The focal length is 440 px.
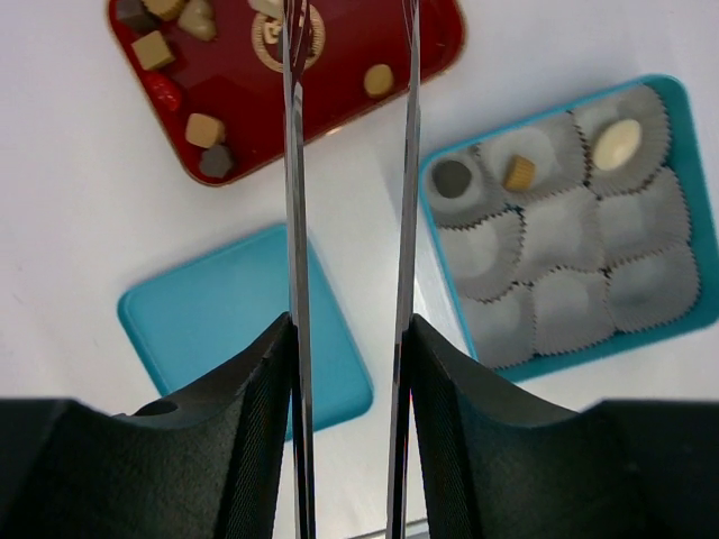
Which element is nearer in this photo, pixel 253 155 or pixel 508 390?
pixel 508 390

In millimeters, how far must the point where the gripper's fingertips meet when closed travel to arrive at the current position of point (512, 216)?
228

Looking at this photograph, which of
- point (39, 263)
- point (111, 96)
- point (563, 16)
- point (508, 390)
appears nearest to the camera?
point (508, 390)

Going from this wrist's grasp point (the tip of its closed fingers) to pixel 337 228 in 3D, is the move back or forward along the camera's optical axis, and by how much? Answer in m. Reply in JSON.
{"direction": "forward", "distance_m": 0.220}

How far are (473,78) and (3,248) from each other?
1.412ft

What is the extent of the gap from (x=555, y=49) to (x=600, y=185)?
108 mm

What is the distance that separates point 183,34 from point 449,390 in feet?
1.19

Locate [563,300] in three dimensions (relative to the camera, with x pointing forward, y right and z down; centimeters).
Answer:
(35.8, 16.5, 2.3)

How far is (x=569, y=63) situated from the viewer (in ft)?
1.09

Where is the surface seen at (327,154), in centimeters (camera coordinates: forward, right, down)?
(35.7, -2.7, -9.5)

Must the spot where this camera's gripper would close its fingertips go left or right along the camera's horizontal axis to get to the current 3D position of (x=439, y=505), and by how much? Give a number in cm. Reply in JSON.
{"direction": "right", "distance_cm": 2.1}

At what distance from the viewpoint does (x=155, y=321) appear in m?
0.40

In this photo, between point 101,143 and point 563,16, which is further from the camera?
point 101,143

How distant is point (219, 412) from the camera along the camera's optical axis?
7.2 cm

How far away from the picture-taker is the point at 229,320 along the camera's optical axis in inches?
15.46

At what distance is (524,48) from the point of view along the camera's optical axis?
331mm

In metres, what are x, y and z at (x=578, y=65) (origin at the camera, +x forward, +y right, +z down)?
(0.331, 0.165, -0.157)

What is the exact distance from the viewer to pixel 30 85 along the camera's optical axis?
1.178 ft

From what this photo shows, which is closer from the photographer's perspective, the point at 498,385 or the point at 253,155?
the point at 498,385

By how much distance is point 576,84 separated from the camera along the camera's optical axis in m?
0.33

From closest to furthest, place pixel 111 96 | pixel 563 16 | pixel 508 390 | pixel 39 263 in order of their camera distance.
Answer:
pixel 508 390 → pixel 563 16 → pixel 111 96 → pixel 39 263

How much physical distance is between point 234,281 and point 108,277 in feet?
0.38

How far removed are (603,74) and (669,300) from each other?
186 millimetres

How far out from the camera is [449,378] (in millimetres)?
94

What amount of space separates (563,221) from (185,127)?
307 millimetres

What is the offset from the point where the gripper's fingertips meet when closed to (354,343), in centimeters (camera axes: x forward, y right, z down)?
(24.1, -0.2, 4.5)

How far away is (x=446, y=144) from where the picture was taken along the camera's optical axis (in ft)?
1.15
